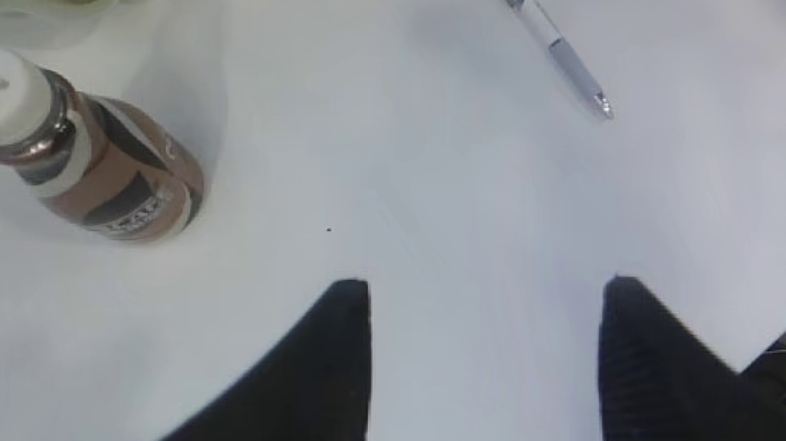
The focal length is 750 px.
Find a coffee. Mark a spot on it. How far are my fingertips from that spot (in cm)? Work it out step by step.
Where the fingertips would meet: at (485, 331), depth ≈ 12.0 cm
Coffee: at (107, 184), depth ≈ 31.1 cm
Ahead = object depth − fingertip depth = 31.1 − 12.0 = 19.1 cm
Right of the fingertips ≈ -15.2 cm
Down from the fingertips ≈ -1.1 cm
Distance = √(ahead² + right² + down²) = √(19.1² + (-15.2)² + (-1.1)²) = 24.4 cm
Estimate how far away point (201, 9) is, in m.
0.440
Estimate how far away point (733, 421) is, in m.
0.078
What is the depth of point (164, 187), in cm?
34.4
